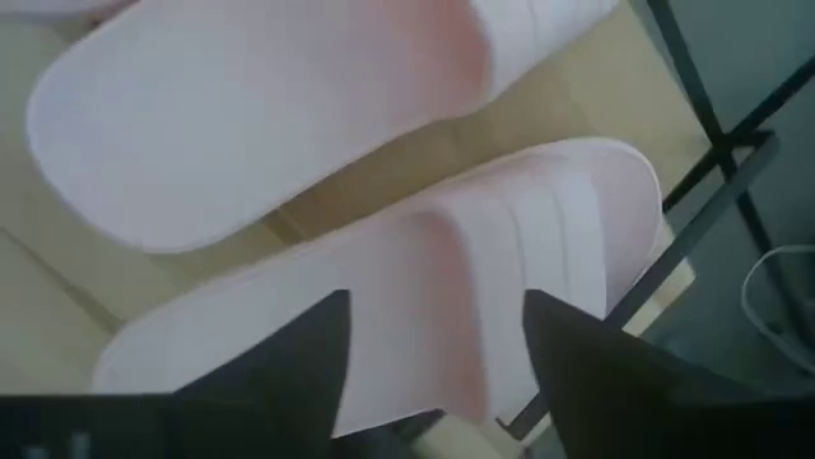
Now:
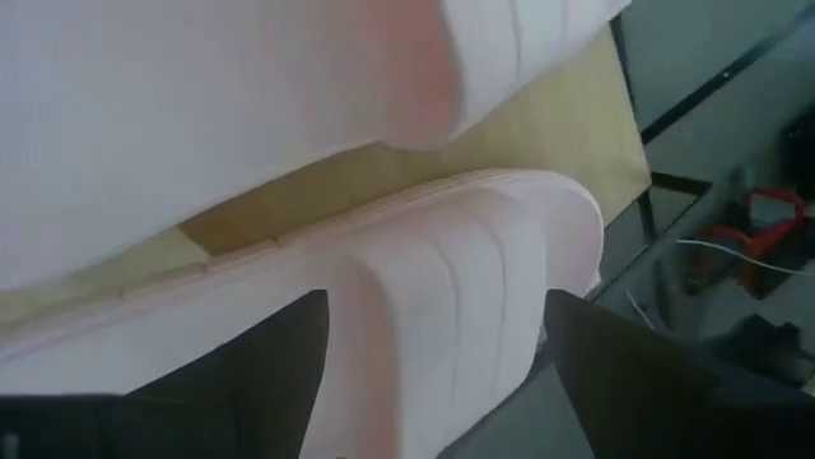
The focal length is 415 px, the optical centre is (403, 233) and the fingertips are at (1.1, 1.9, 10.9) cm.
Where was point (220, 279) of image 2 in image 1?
[324, 245]
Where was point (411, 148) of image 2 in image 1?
[456, 115]
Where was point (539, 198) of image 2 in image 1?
[586, 154]
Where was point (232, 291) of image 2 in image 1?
[333, 254]
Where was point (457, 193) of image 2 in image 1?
[512, 160]
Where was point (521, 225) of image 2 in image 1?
[570, 174]
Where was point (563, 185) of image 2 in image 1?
[610, 145]
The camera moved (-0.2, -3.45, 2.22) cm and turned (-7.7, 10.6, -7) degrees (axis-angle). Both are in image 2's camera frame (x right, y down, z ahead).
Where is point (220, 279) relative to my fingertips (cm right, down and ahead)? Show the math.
Match in image 1: (324, 245)
Lens distortion: small
With the camera's turn undone = (324, 245) rotated by (7.7, -10.6, 7) degrees = (242, 173)
Parallax in y = 173 - 279 = -106 px
Pixels from centre = 173 - 233 = -60 px
Depth = (focal length * move down - pixels from centre * move ahead) / parallax = (415 * (-3.45) - (-60) * 2.22) / (-106) = (-1431.75 - (-133.2)) / (-106) = -1298.55 / (-106) = 12.3 cm
Right of the camera = (x - centre x) * depth / focal length = (220 - 403) * 12.3 / 415 = -5.4 cm
Down from the camera = (y - centre y) * depth / focal length = (279 - 233) * 12.3 / 415 = 1.4 cm
Offset = (right, down, depth) - fingertips = (-5.4, 1.4, 12.3) - (1.1, 1.9, 10.9) = (-6.5, -0.5, 1.4) cm
Between the fingers? no
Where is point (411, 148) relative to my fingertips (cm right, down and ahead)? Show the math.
Match in image 1: (456, 115)
Lens distortion: small
With the camera's turn undone = (456, 115) rotated by (7.7, -10.6, 7) degrees = (398, 56)
Parallax in y = 56 - 148 = -92 px
Pixels from centre = 56 - 233 = -177 px
Depth = (focal length * move down - pixels from centre * move ahead) / parallax = (415 * (-3.45) - (-177) * 2.22) / (-92) = (-1431.75 - (-392.94)) / (-92) = -1038.81 / (-92) = 11.3 cm
Right of the camera = (x - centre x) * depth / focal length = (411 - 403) * 11.3 / 415 = 0.2 cm
Down from the camera = (y - centre y) * depth / focal length = (148 - 233) * 11.3 / 415 = -2.3 cm
Offset = (right, down, depth) - fingertips = (0.2, -2.3, 11.3) - (1.1, 1.9, 10.9) = (-0.9, -4.2, 0.4) cm
Between the fingers? no
